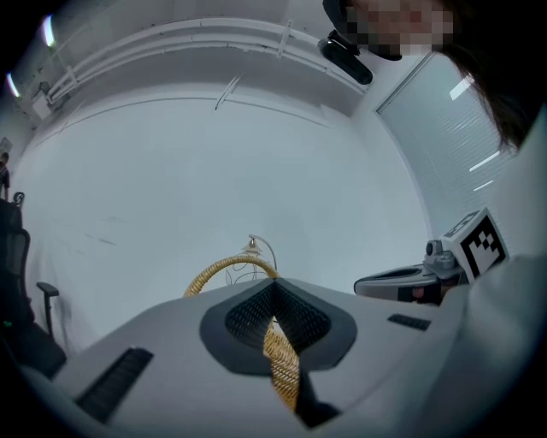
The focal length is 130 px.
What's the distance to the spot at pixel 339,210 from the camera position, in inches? Maybe 26.5 inches.
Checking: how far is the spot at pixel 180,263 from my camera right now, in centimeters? The depth is 41.0 centimeters.
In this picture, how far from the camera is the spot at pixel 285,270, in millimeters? Depth: 505 millimeters.
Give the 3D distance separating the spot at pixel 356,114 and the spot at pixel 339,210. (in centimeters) I get 135.0 centimeters.
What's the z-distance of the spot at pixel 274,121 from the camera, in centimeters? About 76.8 centimeters.
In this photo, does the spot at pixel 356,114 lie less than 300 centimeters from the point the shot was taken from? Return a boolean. true
